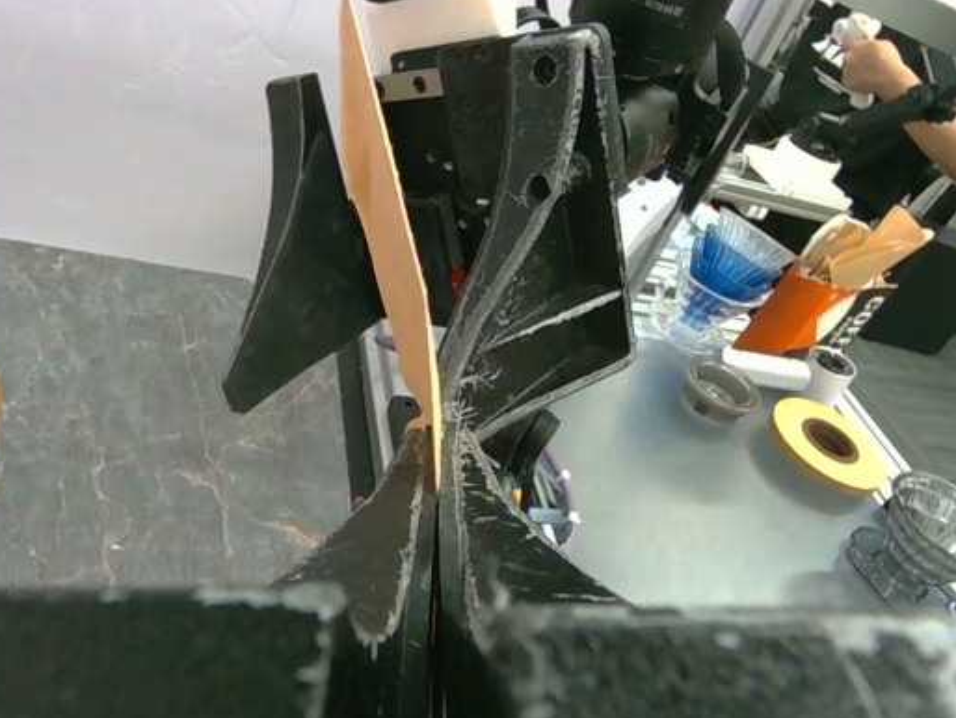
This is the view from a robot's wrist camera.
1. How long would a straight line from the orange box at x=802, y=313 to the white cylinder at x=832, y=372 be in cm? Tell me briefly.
Somewhere around 6.9 centimeters.
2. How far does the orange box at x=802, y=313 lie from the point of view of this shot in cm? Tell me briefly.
84.8 centimeters.
